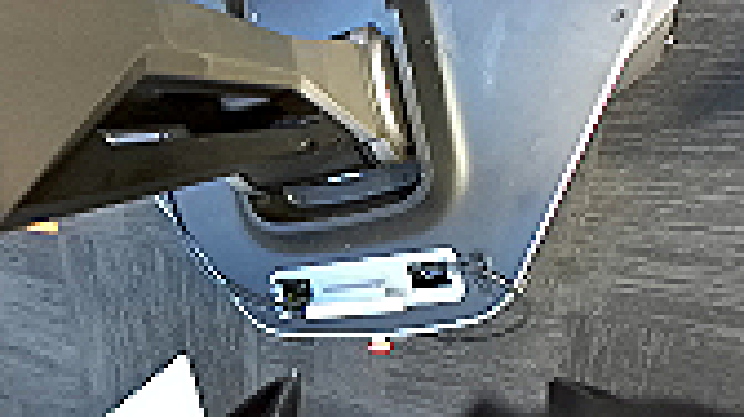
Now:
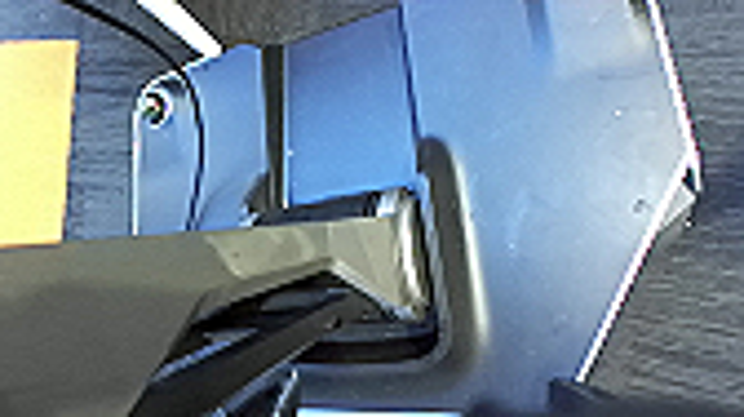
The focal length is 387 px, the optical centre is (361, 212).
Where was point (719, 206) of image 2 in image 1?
[704, 37]
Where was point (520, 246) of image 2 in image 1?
[497, 78]
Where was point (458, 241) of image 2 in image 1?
[435, 82]
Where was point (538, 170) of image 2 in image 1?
out of view
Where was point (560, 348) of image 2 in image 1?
[536, 173]
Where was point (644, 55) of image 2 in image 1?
out of view
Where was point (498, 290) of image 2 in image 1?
[476, 126]
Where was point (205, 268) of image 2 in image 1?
[149, 24]
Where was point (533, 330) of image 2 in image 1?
[511, 160]
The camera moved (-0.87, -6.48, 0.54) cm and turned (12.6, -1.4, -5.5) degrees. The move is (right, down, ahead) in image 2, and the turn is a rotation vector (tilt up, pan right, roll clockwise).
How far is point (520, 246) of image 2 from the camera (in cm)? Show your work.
Same point in image 1: (497, 78)
Lens distortion: small
With the camera's turn undone = (497, 78) rotated by (-12.6, 1.4, 5.5) degrees = (509, 180)
Disparity in y = 180 − 246 = -66 px
Pixels from centre = 180 − 212 = -32 px
Depth = (focal length × move down − pixels from centre × move ahead) ÷ disparity = (387 × (-6.48) − (-32) × 0.54) ÷ (-66) = (-2507.76 − (-17.28)) ÷ (-66) = -2490.48 ÷ (-66) = 37.7 cm
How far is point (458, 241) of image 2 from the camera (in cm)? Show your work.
Same point in image 1: (435, 82)
Lens distortion: small
With the camera's turn undone = (435, 82) rotated by (-12.6, 1.4, 5.5) degrees = (449, 179)
Disparity in y = 179 − 241 = -62 px
Pixels from centre = 179 − 212 = -33 px
Depth = (focal length × move down − pixels from centre × move ahead) ÷ disparity = (387 × (-6.48) − (-33) × 0.54) ÷ (-62) = (-2507.76 − (-17.82)) ÷ (-62) = -2489.94 ÷ (-62) = 40.2 cm
